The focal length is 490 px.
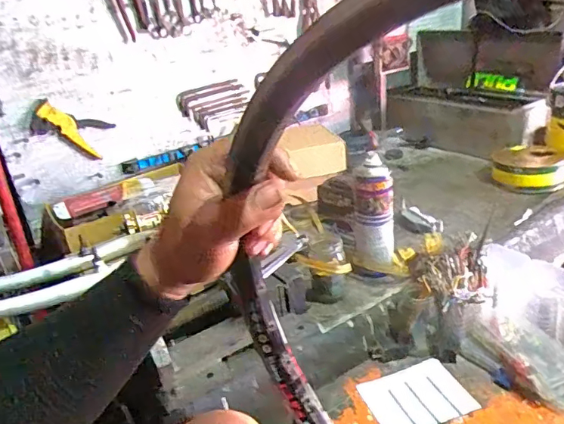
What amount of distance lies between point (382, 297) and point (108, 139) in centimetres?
72.9

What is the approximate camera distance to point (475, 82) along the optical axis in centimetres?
153.3

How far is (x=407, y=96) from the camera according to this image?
1.525 metres

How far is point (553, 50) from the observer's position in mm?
1347

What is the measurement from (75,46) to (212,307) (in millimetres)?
672

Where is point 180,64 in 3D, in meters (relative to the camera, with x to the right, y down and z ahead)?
(-0.249, -0.361, 1.191)

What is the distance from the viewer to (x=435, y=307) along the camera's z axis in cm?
74.9

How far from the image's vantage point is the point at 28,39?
3.233ft

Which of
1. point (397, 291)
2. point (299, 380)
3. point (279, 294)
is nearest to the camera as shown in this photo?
point (299, 380)

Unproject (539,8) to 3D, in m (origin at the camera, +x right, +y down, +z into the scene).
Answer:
(0.709, -0.559, 1.339)

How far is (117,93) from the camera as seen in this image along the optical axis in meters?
1.112

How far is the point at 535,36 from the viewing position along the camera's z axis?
4.536ft

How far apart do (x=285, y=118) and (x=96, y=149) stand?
95.8cm

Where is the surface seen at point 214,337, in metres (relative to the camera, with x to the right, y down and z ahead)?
(-0.100, 0.184, 0.716)

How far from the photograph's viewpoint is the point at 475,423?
65.9cm

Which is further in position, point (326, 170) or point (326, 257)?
point (326, 170)

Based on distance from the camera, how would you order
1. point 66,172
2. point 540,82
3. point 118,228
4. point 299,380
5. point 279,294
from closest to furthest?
point 299,380 < point 279,294 < point 118,228 < point 66,172 < point 540,82

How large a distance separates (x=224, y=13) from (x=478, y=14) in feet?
2.595

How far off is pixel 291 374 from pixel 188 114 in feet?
2.935

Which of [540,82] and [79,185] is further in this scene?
[540,82]

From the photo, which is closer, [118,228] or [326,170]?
[118,228]

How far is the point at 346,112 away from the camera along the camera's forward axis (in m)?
1.498

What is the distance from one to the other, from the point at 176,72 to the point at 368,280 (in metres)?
0.703
